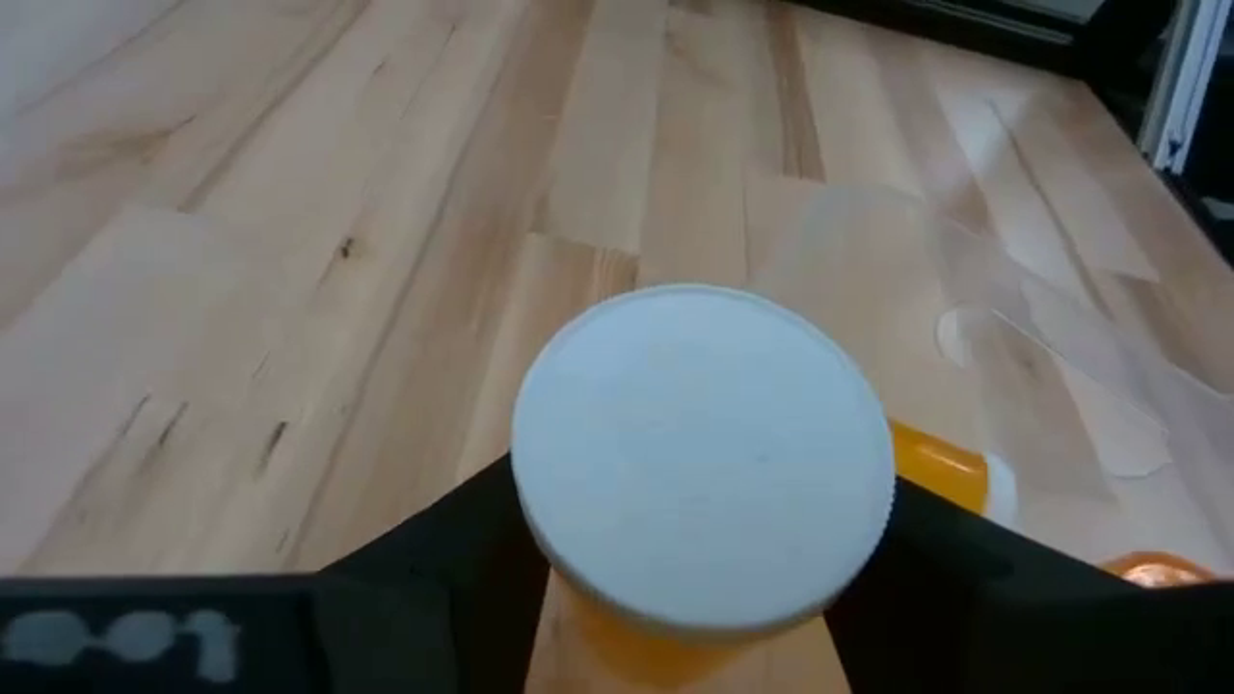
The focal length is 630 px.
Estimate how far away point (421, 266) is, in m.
0.222
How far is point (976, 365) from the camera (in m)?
0.247
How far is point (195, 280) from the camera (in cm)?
20.0
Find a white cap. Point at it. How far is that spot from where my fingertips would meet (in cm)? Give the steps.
Where the fingertips would meet: at (679, 463), depth ≈ 11.0 cm
White cap: at (704, 453), depth ≈ 7.3 cm
Forward = object depth - fingertip depth = 7.3 - 11.0 = -3.7 cm
Right of the fingertips ≈ 0.0 cm
Down from the fingertips ≈ -0.7 cm
Straight-line distance = √(forward² + right² + down²) = √((-3.7)² + 0.0² + (-0.7)²) = 3.8 cm
